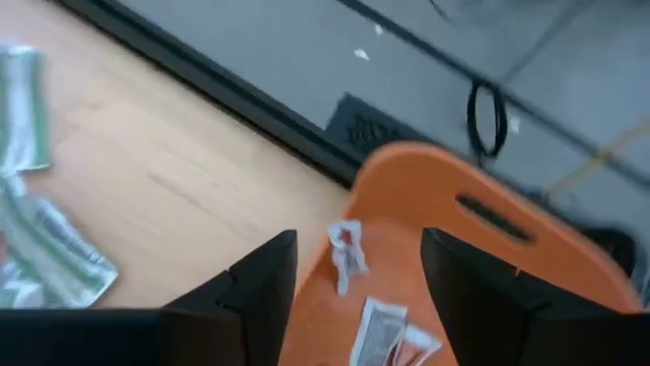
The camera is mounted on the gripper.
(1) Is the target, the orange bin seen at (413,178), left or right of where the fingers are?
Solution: Pretty sure it's right.
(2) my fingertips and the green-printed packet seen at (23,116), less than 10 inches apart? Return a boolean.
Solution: True
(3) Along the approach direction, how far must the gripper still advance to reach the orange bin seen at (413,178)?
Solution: About 6 centimetres, forward only.
